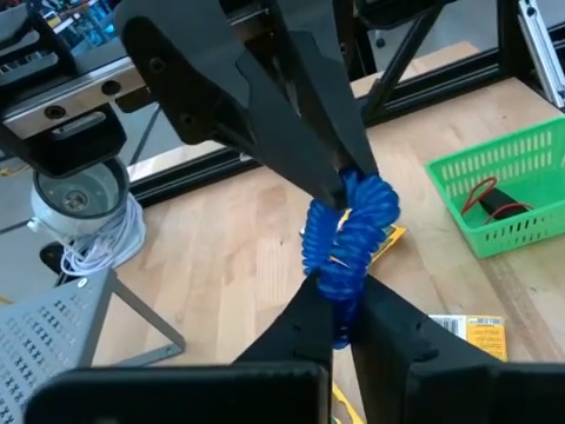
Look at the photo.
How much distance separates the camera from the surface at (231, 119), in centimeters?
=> 13.5
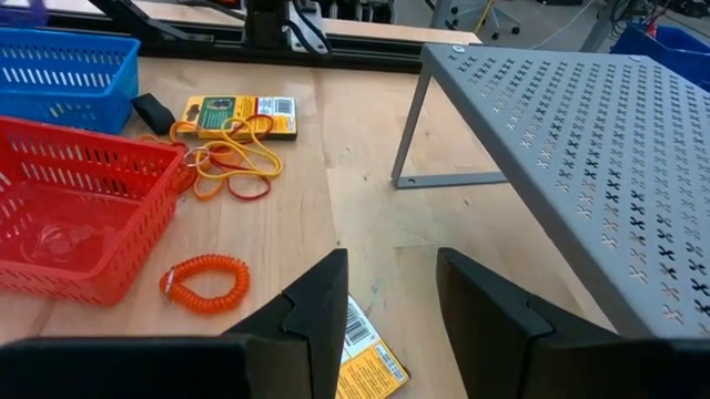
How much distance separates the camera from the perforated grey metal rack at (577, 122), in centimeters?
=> 21.3
